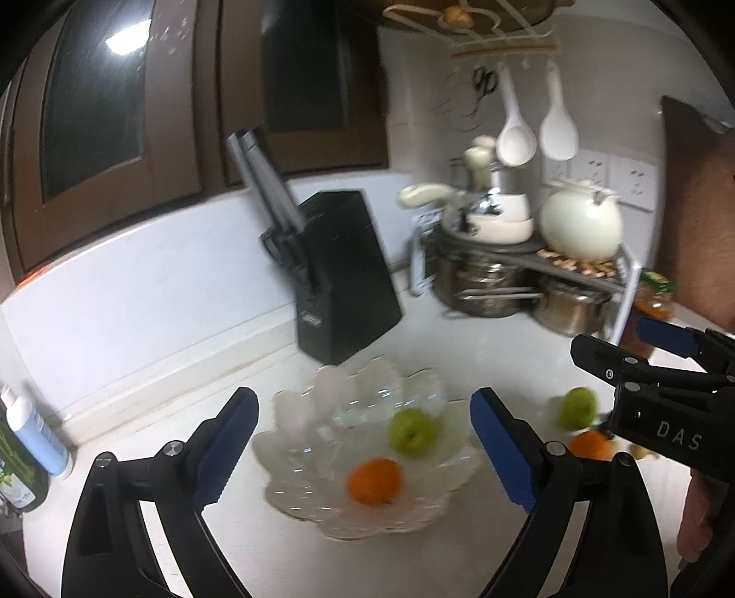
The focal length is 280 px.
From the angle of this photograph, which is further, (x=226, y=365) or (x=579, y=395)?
(x=226, y=365)

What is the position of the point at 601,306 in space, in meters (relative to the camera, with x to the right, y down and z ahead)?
(0.407, -0.010, 0.359)

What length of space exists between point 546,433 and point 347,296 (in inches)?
11.84

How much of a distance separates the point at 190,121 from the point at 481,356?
52.6 centimetres

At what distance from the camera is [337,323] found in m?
0.368

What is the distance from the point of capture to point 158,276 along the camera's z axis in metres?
0.292

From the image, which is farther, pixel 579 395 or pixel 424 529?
pixel 579 395

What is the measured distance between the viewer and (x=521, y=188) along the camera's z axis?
40.8 centimetres

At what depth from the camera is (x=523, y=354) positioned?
378mm

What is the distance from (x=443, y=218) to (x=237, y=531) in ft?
1.810

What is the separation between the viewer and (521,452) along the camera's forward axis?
0.219ft

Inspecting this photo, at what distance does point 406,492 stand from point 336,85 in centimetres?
63.7

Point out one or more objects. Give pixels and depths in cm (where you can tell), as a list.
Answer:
- green apple (412, 431): 23.1 cm
- black knife block (340, 285): 35.1 cm
- white kettle (581, 226): 31.9 cm
- scalloped glass bowl (322, 405)

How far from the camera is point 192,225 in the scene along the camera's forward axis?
0.302 m

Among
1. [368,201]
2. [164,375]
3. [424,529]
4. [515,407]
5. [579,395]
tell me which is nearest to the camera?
[424,529]

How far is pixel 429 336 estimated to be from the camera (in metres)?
0.446

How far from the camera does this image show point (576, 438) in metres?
0.206

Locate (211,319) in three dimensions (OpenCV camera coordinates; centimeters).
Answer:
(-21.8, 1.1, 36.2)
